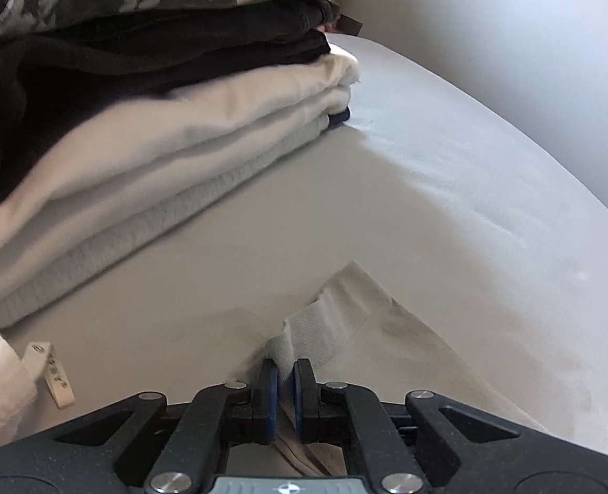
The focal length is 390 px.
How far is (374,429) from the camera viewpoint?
0.253ft

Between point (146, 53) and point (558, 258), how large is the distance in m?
0.491

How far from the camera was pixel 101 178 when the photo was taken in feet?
0.476

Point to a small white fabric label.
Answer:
(51, 371)

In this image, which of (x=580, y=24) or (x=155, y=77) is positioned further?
(x=580, y=24)

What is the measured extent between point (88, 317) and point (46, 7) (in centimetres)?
14.4

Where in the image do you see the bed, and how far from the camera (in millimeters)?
(470, 170), 489 millimeters

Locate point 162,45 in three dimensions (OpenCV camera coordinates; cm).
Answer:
(-5.9, -8.7, 14.6)

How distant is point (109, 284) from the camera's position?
0.191 metres

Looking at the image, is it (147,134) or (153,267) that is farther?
(153,267)

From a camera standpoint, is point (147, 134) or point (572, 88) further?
point (572, 88)

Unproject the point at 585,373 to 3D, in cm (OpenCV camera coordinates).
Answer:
(27.3, 11.6, 29.5)

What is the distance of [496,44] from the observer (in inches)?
54.49

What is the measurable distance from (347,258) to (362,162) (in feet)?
0.459

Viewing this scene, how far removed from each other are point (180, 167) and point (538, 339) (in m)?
0.314

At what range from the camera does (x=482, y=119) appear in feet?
2.398

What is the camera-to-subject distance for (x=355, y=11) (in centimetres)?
164.8

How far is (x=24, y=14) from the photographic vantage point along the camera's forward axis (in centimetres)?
8.8

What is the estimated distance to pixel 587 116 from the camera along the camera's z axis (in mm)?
1285
